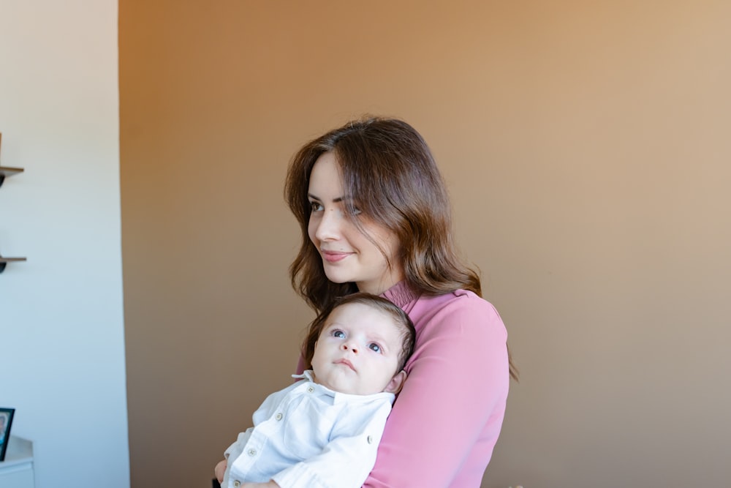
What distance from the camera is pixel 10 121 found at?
3104mm

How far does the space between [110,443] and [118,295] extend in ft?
2.52

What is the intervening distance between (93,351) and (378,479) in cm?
276

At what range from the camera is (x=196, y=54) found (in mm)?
3082

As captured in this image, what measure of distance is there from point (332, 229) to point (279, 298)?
1492 mm

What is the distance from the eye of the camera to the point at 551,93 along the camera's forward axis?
1990 millimetres

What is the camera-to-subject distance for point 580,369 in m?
1.94

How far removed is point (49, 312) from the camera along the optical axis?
3.21 m

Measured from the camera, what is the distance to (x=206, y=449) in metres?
3.03

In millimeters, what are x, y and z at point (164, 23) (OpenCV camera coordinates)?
(-993, -1088, 3242)

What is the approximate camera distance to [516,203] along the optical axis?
205cm

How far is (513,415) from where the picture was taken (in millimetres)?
2047

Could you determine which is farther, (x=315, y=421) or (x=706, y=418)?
(x=706, y=418)

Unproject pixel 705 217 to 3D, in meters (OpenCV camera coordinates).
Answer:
(0.92, -0.07, 1.76)

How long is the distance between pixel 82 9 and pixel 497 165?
2.46 meters

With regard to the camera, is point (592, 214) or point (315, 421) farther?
point (592, 214)

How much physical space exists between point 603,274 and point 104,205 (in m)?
2.56

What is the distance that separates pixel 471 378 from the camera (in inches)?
42.8

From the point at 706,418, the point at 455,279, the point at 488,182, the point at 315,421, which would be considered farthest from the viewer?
the point at 488,182

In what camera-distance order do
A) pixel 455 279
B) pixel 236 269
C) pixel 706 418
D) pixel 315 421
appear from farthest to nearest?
pixel 236 269 > pixel 706 418 > pixel 455 279 > pixel 315 421

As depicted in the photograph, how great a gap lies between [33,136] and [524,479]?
2.70 m

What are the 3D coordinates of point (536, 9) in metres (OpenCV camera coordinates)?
(0.53, -0.73, 2.04)

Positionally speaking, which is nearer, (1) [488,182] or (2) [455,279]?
(2) [455,279]
